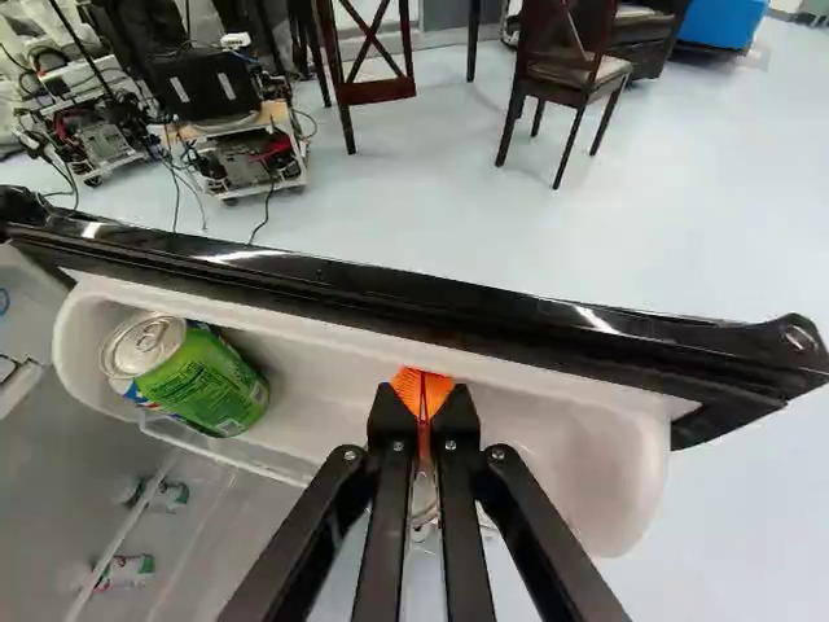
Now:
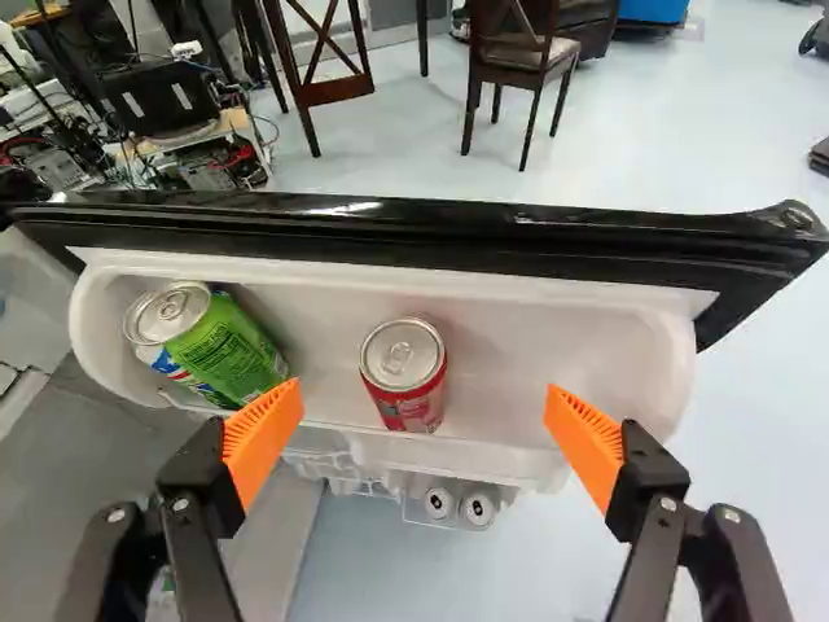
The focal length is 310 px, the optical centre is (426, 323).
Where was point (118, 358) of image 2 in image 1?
[97, 377]
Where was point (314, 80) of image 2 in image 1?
[356, 80]
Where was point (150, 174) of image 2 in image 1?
[191, 156]
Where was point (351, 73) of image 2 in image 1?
[394, 75]
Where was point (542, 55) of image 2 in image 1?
[589, 73]
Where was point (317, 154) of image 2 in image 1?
[353, 152]
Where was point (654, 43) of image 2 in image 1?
[714, 68]
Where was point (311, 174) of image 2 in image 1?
[344, 171]
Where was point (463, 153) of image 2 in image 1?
[497, 164]
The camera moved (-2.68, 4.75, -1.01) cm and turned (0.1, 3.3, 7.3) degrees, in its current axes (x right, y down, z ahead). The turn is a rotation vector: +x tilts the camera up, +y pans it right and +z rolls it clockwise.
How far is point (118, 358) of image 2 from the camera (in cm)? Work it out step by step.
In image 1: (97, 377)
Lens distortion: too large to triangulate
Depth by eye ≈ 22.7 cm
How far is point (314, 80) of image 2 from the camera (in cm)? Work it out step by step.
In image 1: (356, 80)
Lens distortion: small
Corrected for the turn = (356, 80) rotated by (-0.1, -3.3, -7.3) degrees = (306, 89)
Shift in y = 89 − 80 = 9 px, too small to triangulate
Depth by eye ≈ 145.0 cm
